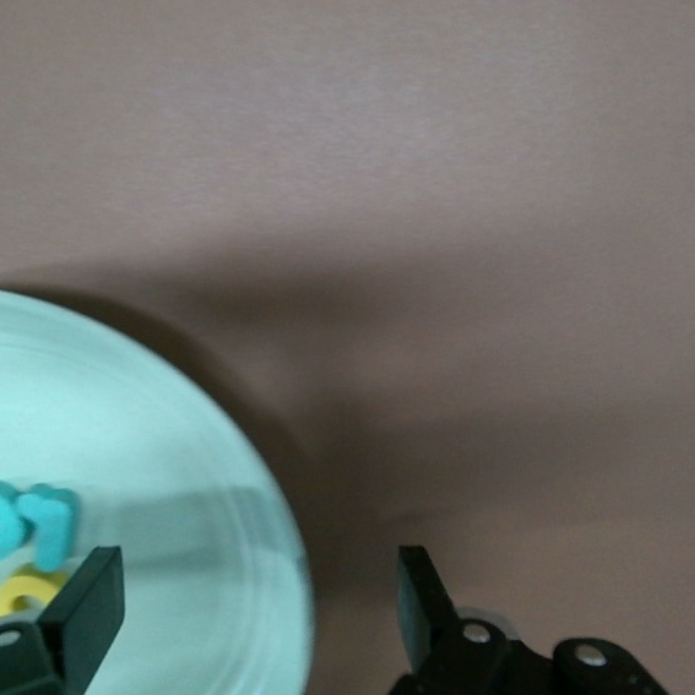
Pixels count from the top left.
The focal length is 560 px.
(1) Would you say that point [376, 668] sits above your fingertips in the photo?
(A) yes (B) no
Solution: (B) no
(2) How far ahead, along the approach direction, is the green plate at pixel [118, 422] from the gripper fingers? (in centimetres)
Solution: 0.6 cm
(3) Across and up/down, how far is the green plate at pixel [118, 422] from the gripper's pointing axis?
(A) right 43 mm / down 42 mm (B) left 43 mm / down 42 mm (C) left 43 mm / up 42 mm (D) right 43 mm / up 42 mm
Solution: (C) left 43 mm / up 42 mm
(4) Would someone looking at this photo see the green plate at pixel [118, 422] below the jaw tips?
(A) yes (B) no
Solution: (B) no
